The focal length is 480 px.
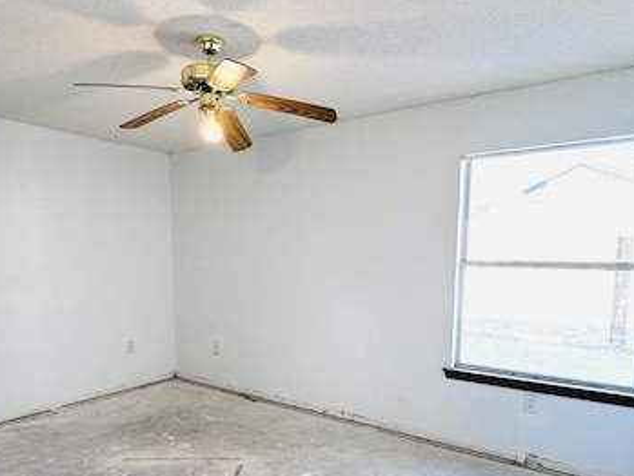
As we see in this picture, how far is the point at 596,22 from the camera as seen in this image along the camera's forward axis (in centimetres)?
234

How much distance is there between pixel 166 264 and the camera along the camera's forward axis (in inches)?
196

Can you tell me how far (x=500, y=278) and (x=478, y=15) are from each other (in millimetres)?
1650

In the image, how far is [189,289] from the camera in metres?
4.89

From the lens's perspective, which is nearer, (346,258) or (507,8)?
(507,8)

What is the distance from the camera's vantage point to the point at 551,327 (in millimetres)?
3047

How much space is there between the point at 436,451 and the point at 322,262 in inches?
66.2

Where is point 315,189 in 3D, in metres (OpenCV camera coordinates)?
(-0.03, -0.35, 4.01)

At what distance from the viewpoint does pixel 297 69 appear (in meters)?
2.80

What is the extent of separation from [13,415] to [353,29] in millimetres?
3763

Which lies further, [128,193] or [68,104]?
[128,193]

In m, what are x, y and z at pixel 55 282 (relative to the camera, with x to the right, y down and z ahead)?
(-2.26, 0.41, 4.02)

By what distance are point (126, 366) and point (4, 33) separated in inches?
124

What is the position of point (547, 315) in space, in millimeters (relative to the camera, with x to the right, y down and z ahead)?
(1455, 514, 3063)

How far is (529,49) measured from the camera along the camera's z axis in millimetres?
2618

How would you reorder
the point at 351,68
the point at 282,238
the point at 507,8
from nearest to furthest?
the point at 507,8
the point at 351,68
the point at 282,238

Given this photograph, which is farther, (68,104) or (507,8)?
(68,104)

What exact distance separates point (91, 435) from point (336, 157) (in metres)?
2.82

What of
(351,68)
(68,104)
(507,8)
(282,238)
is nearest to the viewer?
(507,8)

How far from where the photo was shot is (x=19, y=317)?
375 centimetres

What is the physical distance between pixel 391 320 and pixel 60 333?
285 cm

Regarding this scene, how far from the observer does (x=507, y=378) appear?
3075 mm

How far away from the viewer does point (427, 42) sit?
252cm
